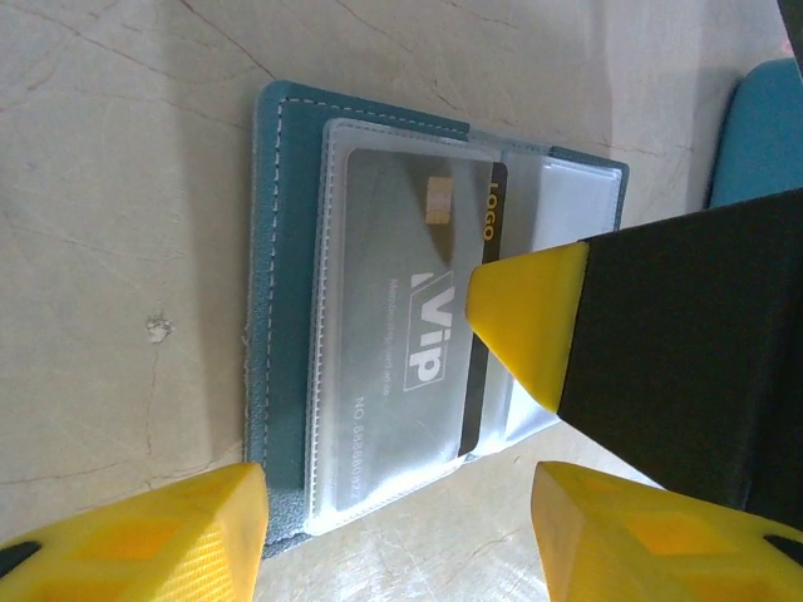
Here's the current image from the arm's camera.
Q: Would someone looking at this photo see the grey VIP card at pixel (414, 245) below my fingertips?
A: no
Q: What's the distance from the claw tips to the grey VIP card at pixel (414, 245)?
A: 53 millimeters
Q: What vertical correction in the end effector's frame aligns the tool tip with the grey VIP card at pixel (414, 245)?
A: 34 millimeters up
